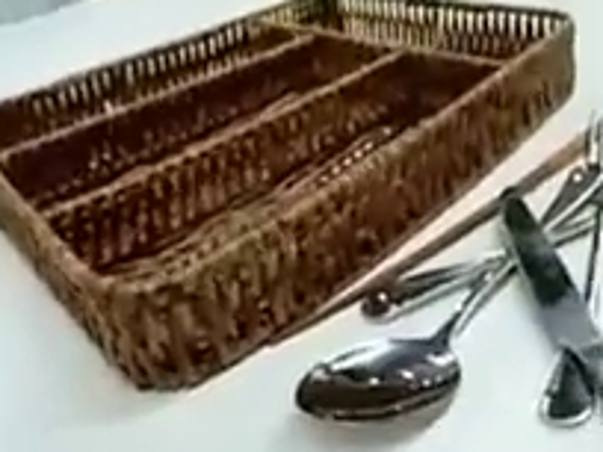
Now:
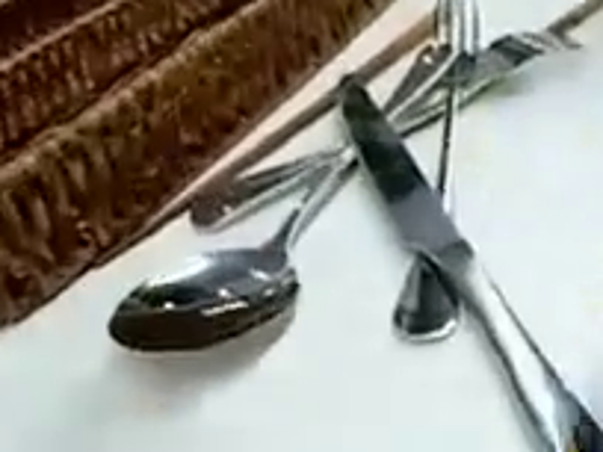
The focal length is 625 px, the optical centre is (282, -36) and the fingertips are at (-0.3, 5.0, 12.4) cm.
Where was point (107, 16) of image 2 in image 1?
[289, 115]
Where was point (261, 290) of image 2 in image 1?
[429, 375]
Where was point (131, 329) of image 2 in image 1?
[316, 398]
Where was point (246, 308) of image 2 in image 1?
[415, 389]
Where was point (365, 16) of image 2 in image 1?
[522, 132]
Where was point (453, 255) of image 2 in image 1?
[595, 354]
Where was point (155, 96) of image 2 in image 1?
[345, 198]
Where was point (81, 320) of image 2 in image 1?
[264, 388]
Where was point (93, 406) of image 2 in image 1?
out of view
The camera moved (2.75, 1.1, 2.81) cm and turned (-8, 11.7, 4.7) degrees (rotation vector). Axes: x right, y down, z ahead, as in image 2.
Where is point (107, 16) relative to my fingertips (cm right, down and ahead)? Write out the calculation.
Match in image 1: (289, 115)
Lens distortion: too large to triangulate
Estimated depth: about 30.4 cm
Right of the camera: about -8.7 cm
Down from the camera: about 2.6 cm
From the fingertips = (right, down, depth) - fingertips = (-8.7, 2.6, 30.4) - (-0.3, 5.0, 12.4) = (-8.4, -2.4, 18.0) cm
Would closing now pinch that exact spot? no
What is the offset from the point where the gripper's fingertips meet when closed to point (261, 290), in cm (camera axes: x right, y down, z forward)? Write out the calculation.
Match in image 1: (429, 375)
Lens distortion: too large to triangulate
Estimated depth: about 15.8 cm
Right of the camera: about -0.6 cm
Down from the camera: about 9.1 cm
From the fingertips = (right, down, depth) - fingertips = (-0.6, 9.1, 15.8) - (-0.3, 5.0, 12.4) = (-0.3, 4.1, 3.4) cm
Would closing now pinch that exact spot? no
